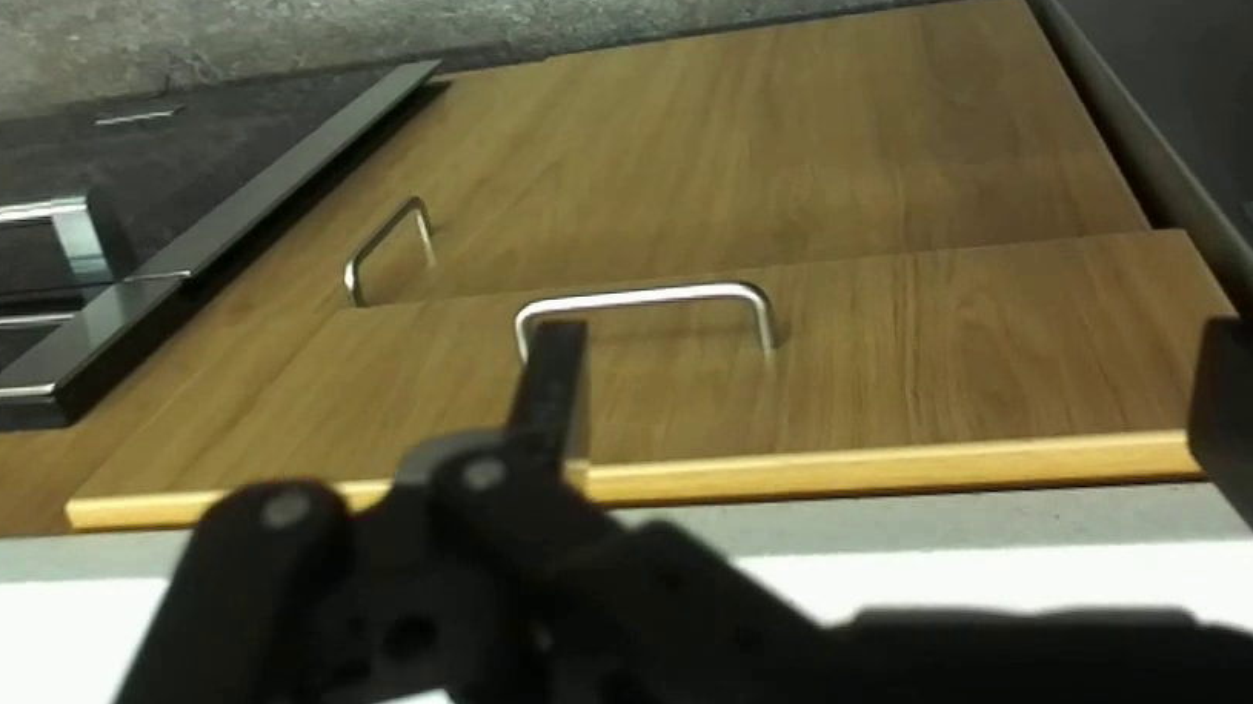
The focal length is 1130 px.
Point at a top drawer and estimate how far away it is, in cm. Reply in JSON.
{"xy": [867, 134], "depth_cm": 76.0}
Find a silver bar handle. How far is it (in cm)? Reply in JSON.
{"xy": [82, 219], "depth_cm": 70.2}
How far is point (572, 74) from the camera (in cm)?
105.2
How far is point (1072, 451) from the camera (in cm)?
36.8
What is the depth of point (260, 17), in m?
1.253
